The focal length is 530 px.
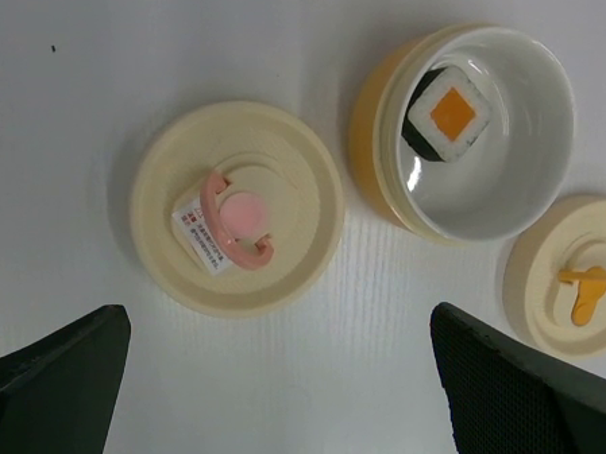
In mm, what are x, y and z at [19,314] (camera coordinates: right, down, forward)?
(-145, 45, 259)

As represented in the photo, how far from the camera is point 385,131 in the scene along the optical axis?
26.2cm

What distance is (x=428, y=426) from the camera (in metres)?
0.36

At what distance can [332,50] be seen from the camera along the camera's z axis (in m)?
0.29

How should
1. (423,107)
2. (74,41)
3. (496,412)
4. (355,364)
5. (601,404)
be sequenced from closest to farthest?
(601,404), (496,412), (74,41), (423,107), (355,364)

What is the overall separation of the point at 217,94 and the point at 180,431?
0.19 meters

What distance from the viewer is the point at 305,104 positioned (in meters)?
0.29

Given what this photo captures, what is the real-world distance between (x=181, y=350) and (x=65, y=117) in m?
0.14

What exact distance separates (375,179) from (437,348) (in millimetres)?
141

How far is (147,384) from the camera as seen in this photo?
0.29m

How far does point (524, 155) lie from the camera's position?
0.31 metres

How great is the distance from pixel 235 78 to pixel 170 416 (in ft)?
0.64

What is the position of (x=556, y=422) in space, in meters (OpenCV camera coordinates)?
(0.039, 0.031, 0.083)

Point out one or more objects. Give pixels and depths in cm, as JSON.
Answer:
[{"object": "pink handle", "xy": [219, 222], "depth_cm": 25.6}, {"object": "orange handle", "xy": [585, 278], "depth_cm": 35.8}, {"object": "round yellow-walled lunch box bowl", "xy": [508, 182], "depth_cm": 31.5}, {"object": "sushi roll", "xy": [451, 115], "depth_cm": 28.6}]

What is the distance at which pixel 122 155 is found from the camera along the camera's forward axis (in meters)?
0.26

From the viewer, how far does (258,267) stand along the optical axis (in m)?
0.27

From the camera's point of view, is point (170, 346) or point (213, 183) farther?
point (170, 346)
